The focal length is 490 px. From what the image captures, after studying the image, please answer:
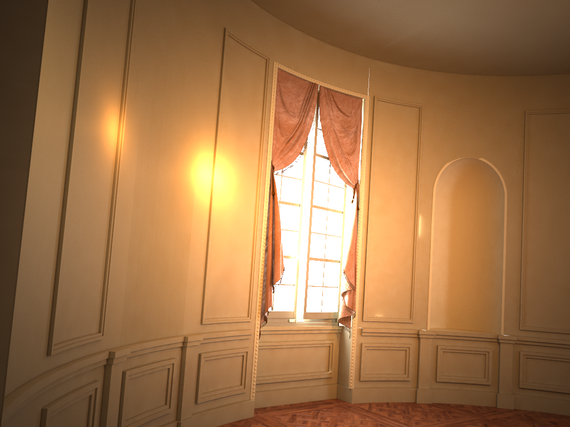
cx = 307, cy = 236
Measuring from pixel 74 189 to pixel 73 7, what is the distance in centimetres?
95

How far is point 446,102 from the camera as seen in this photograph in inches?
255

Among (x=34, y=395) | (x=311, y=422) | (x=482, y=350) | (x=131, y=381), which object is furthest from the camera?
(x=482, y=350)

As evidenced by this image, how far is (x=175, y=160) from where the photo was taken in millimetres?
4113

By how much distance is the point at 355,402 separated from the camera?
5.86 metres

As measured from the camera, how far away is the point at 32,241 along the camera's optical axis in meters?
2.22

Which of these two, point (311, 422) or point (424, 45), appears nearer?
point (311, 422)

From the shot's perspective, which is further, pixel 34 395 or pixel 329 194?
pixel 329 194

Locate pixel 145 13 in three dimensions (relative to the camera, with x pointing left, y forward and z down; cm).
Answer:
(118, 359, -163)

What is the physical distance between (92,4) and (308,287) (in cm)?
374

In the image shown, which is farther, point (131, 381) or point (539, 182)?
point (539, 182)

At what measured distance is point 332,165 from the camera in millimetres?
5925

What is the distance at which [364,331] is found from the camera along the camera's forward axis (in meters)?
5.95

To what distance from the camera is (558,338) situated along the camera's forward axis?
605 cm

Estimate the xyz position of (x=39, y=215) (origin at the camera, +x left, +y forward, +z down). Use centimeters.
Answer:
(124, 229, -10)

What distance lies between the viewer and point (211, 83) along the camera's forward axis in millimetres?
4565

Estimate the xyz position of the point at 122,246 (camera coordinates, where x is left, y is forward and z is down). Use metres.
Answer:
(1.29, 3.43, 0.07)

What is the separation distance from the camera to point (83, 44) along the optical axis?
2663 millimetres

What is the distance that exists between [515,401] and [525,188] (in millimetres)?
2668

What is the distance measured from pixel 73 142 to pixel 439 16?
161 inches

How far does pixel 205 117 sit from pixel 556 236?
451 centimetres

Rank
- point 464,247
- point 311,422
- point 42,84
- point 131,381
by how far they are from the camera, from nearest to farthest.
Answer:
point 42,84 → point 131,381 → point 311,422 → point 464,247

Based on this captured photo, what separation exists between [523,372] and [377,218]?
2.62 metres
